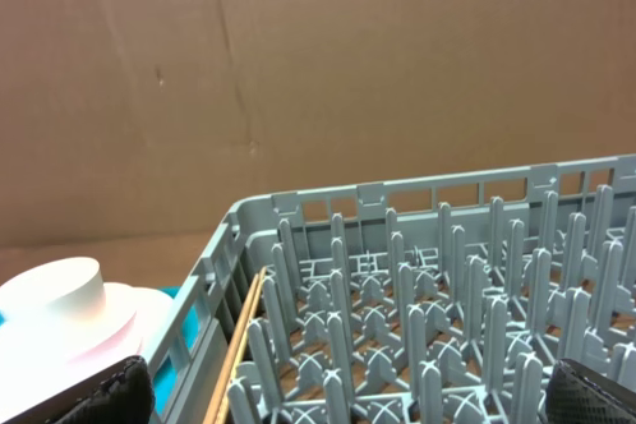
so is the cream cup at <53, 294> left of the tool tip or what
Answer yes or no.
Yes.
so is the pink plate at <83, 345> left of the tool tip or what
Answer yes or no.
Yes.
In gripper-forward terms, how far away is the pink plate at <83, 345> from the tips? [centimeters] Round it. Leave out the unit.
19
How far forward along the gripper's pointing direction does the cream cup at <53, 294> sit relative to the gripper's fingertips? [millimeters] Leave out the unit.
199
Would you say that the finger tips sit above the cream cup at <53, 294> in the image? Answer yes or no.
No.
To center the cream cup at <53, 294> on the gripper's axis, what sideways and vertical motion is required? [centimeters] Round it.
left: 23, then down: 11
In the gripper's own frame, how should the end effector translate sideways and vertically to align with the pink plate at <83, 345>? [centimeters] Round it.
left: 21, then down: 15
